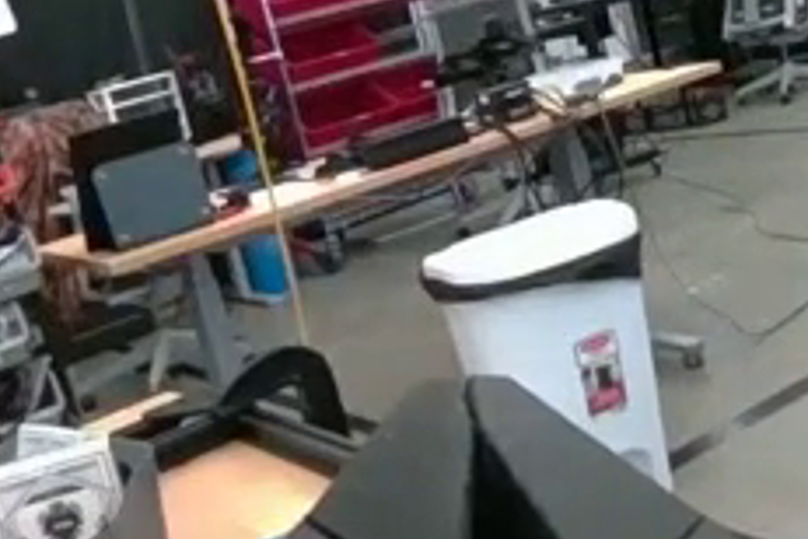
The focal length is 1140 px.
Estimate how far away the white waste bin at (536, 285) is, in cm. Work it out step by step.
Actual span ≈ 38.0 cm
Edges: (464, 365), (648, 342)
Span in pixels = √((648 - 464)² + (365 - 342)²) = 185 px
Depth = focal length × actual span / span in pixels = 1140 × 38.0 / 185 = 234.2 cm
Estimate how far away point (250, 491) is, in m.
0.721
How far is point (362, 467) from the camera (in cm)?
8.3
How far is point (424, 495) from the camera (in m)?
0.078
